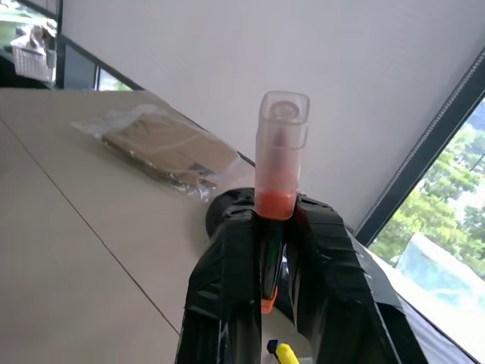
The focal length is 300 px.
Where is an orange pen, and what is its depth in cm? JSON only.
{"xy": [280, 151], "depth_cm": 7.5}
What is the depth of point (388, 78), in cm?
59.3
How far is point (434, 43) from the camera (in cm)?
53.4
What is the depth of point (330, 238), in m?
0.068
